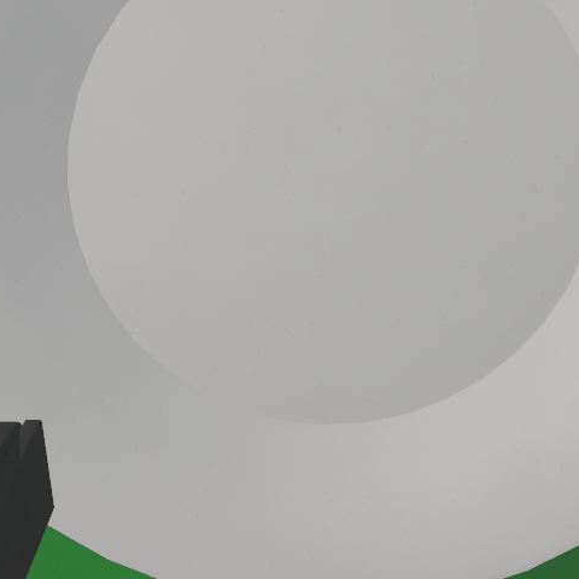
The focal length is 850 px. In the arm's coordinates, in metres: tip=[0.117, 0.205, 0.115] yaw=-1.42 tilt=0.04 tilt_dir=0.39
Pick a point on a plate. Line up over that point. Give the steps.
Plate: pixel (331, 257)
Spot straight below the gripper: (336, 220)
Offset right in the picture ≈ -0.002 m
Offset up in the picture ≈ -0.010 m
Picture right, in the arm's axes = (cos(yaw), sin(yaw)) = (cos(-1.42), sin(-1.42)) = (0.150, -0.989)
Picture up, in the arm's axes = (-sin(yaw), cos(yaw)) = (0.989, 0.150)
Move = offset right × picture right + offset up × picture up = -0.002 × (0.150, -0.989) + (-0.010) × (0.989, 0.150) = (-0.010, 0.000) m
New position = tip + move = (0.117, 0.205) + (-0.010, 0.000) = (0.107, 0.205) m
Distance to move = √((-0.010)² + 0.000²) = 0.010 m
Lined up already (within 0.02 m)? 0.010 < 0.02, so yes
